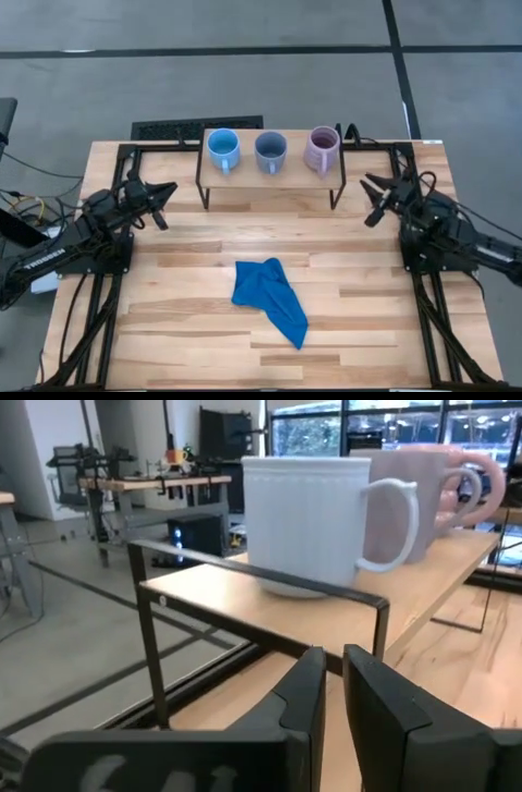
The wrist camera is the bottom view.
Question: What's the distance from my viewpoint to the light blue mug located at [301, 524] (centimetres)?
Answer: 21.7

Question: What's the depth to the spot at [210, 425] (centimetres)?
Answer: 477.1

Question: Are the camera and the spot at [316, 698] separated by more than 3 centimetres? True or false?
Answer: True

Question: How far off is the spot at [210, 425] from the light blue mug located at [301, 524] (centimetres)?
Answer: 510.9

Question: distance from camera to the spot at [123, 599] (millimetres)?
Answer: 3158

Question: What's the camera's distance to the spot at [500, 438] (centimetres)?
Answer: 384.8

